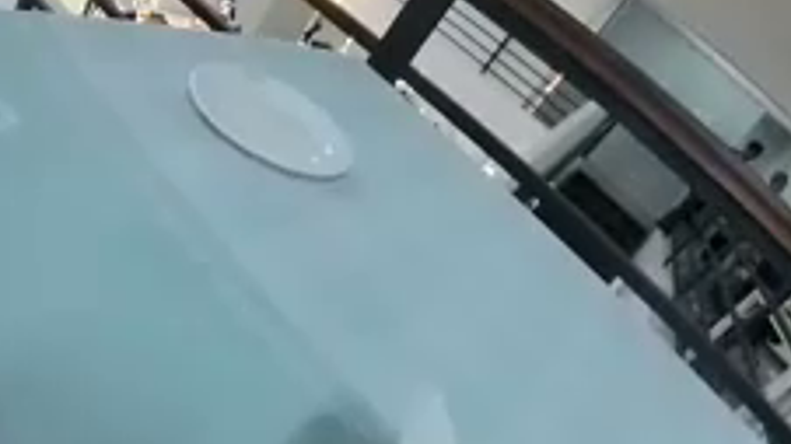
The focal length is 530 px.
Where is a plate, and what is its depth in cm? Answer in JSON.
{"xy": [278, 124], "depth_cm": 44.5}
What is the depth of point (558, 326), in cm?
49.3
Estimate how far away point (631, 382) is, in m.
0.502
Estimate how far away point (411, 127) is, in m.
0.666
